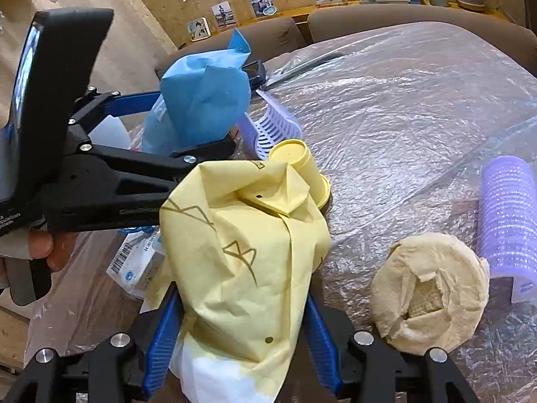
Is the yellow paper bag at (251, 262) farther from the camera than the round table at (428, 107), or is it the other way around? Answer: The round table, it's more distant.
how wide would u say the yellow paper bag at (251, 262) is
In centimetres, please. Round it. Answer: I'd say 6 centimetres.
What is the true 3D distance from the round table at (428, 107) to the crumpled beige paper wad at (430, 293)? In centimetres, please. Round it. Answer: ~17 centimetres
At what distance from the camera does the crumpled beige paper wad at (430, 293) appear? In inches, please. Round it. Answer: About 3 inches from the camera.
